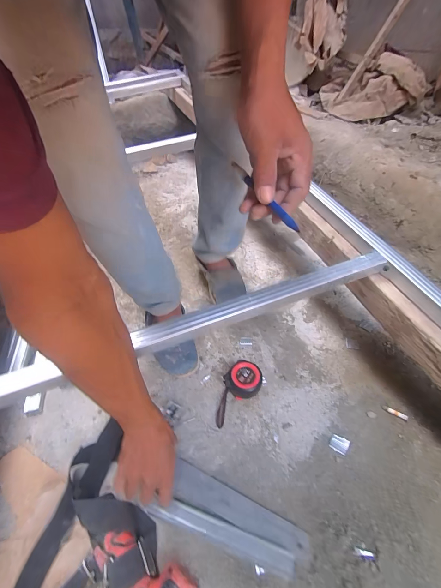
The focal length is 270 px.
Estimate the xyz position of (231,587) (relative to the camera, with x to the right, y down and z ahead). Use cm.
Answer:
(1.6, 41.8, 37.3)

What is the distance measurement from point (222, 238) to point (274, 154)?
0.32 m

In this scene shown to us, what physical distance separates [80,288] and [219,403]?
426 mm

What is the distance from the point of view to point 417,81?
1159mm

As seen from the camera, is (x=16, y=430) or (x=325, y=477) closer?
(x=325, y=477)

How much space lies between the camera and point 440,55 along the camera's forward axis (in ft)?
4.03

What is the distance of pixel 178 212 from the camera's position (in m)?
1.06

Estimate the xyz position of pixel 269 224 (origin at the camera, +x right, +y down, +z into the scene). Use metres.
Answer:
(0.178, -0.254, 0.991)

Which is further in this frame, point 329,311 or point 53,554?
point 329,311

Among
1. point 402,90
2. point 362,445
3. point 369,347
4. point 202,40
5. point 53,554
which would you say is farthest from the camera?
point 402,90

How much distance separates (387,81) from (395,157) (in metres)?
0.53

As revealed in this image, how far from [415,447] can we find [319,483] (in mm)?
185

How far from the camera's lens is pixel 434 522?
41.1 cm

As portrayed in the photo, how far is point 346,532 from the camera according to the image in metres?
0.41

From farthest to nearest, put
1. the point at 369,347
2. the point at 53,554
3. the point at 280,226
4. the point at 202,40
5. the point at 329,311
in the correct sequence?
the point at 280,226, the point at 329,311, the point at 369,347, the point at 53,554, the point at 202,40

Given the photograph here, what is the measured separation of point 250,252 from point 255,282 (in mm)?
137

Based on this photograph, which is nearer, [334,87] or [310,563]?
[310,563]

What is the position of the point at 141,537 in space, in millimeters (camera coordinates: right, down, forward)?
(-117, 363, 391)

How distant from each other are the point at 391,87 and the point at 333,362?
1278 mm

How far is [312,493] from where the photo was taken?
44.7cm

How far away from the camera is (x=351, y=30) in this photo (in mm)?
1489

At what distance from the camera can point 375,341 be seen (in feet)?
2.08

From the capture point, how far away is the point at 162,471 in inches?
15.07
